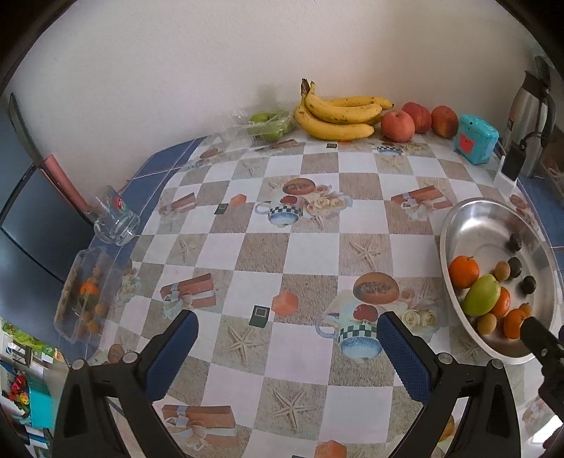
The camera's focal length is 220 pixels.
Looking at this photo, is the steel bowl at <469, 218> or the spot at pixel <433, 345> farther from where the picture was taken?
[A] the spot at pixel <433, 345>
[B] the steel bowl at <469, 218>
B
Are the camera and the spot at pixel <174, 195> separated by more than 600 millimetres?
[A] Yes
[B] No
B
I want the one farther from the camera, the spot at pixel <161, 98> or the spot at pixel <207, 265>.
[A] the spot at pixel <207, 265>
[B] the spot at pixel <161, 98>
B
